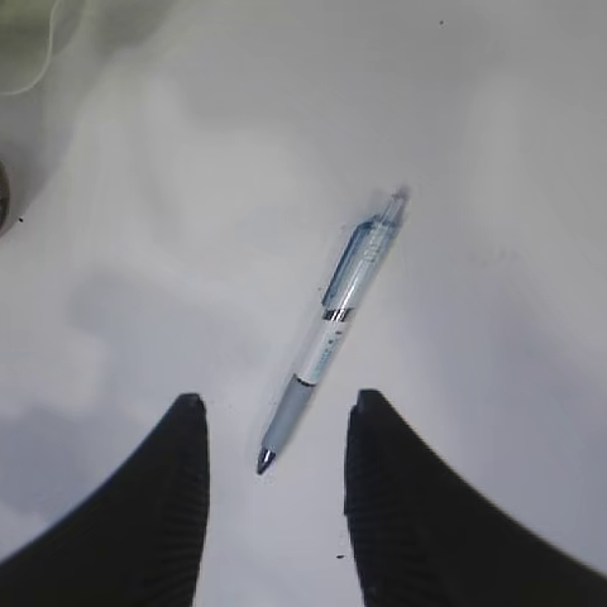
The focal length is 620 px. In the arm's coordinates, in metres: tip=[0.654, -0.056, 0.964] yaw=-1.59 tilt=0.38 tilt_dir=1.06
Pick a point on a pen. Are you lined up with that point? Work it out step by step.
Pen: at (372, 237)
Where the gripper would land: (387, 250)
Offset right in the image ~ -0.006 m
Offset up in the image ~ 0.006 m
Image right, in the arm's axes = (cos(yaw), sin(yaw)) = (cos(-1.59), sin(-1.59)) = (-0.019, -1.000)
Image up, in the arm's axes = (-sin(yaw), cos(yaw)) = (1.000, -0.019)
Move = offset right * image right + offset up * image up = -0.006 * (-0.019, -1.000) + 0.006 * (1.000, -0.019) = (0.006, 0.006) m
New position = tip + move = (0.654, -0.056) + (0.006, 0.006) = (0.660, -0.050) m
Distance to move = sqrt(0.006**2 + 0.006**2) = 0.008 m
Lined up (within 0.02 m)? 0.008 < 0.02, so yes
